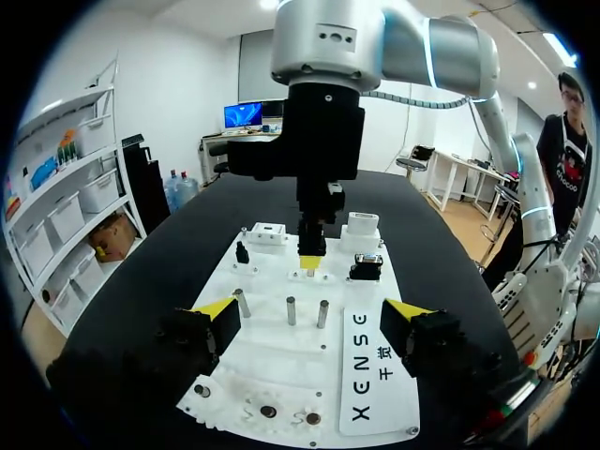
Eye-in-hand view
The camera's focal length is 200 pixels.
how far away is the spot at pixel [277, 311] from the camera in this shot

Around 20.0 cm.

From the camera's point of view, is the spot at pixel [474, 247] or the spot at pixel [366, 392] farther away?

The spot at pixel [474, 247].

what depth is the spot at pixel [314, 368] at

Around 14.8 cm.

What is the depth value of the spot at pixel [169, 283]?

Around 22.8 cm.

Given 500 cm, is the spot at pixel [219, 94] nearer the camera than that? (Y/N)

Y.

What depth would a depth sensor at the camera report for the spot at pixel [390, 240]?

Around 34.1 cm.

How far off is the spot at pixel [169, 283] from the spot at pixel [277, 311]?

Around 17.3 cm.

